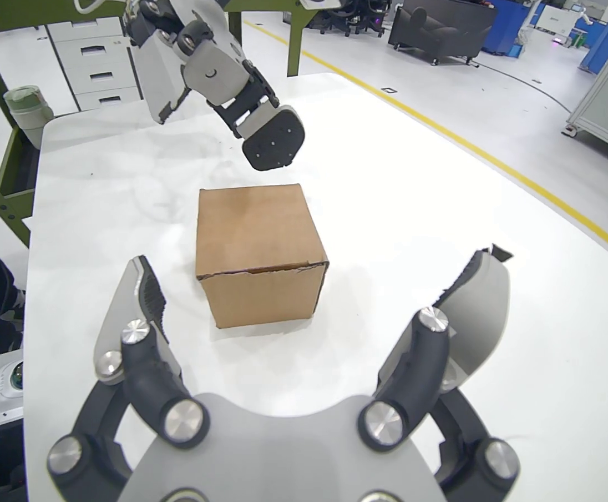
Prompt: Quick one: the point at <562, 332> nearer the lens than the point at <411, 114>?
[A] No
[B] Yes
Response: B

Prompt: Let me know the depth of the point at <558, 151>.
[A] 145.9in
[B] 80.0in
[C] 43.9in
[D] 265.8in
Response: B

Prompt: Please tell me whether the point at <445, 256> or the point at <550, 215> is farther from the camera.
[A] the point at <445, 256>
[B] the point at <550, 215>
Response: B

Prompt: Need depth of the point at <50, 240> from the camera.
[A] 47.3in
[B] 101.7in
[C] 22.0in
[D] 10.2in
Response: D

